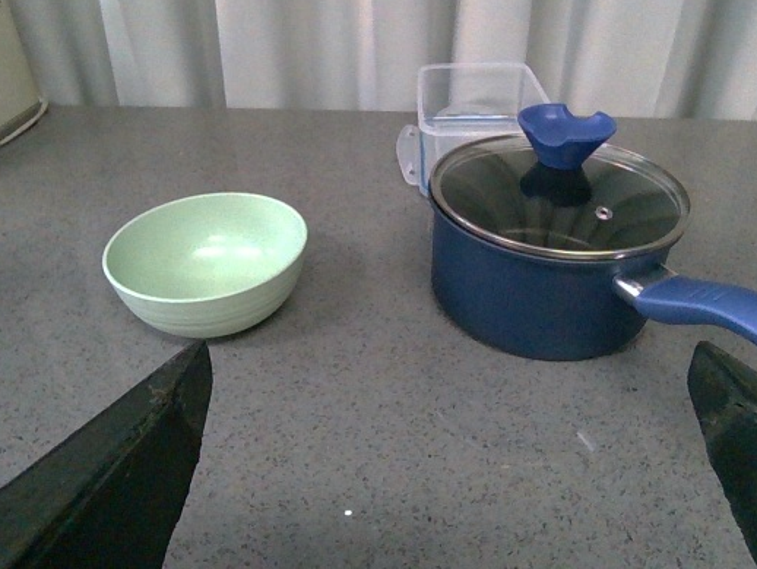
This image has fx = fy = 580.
How far apart are the jaw tips and the green bowl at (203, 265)? approx. 38 cm
